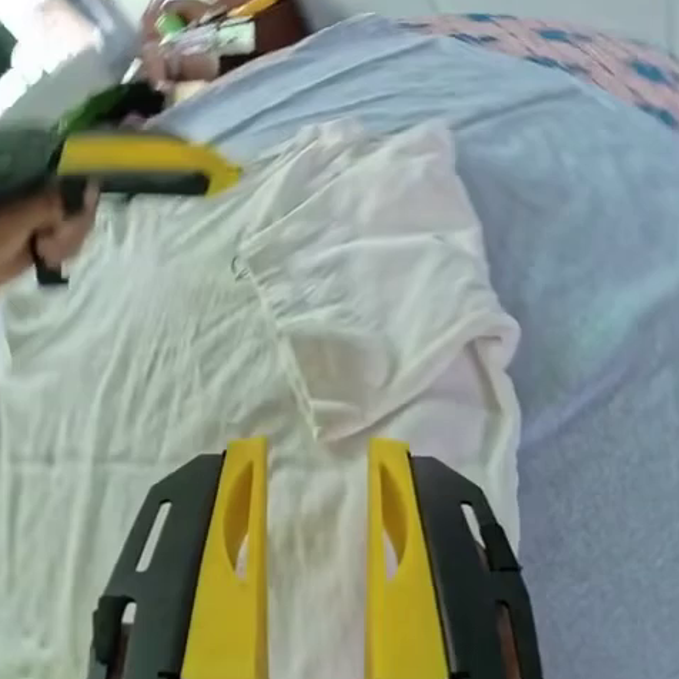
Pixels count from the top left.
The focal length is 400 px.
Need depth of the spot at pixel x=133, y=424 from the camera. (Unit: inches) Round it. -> 12 inches
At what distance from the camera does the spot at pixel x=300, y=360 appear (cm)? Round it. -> 27 centimeters
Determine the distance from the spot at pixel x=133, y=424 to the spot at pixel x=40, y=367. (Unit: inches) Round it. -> 9 inches
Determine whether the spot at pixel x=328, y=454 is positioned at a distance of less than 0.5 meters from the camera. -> Yes
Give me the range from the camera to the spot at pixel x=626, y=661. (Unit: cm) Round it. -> 12 centimeters
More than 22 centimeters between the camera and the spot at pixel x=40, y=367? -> Yes
